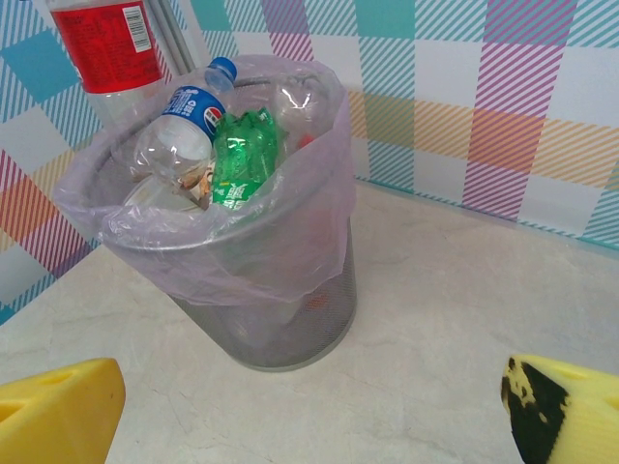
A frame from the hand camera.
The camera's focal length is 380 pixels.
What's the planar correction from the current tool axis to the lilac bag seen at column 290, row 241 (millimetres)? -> Left by 14 millimetres, down by 65 millimetres.
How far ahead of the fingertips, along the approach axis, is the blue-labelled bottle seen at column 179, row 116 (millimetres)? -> 283 millimetres.
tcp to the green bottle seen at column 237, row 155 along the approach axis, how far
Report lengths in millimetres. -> 269 millimetres.
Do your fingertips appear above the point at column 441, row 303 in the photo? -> No.
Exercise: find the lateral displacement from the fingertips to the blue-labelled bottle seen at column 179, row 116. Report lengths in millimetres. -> Left by 116 millimetres.
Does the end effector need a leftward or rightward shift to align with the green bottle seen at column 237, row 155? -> Left.
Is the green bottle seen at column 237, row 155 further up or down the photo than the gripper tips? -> Up.
